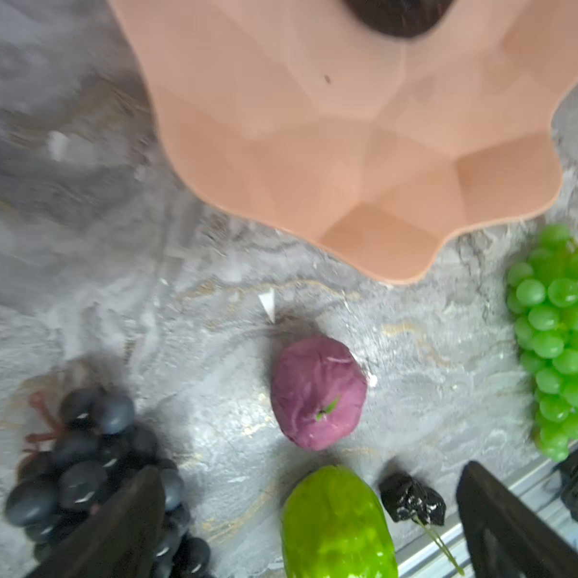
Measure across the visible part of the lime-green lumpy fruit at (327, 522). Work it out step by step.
Actual size ≈ 6.3 cm
Endpoints: (282, 522), (385, 522)
Size in pixels = 385 − 282 = 103 px
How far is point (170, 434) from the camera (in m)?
0.199
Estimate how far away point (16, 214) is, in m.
0.160
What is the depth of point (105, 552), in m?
0.068
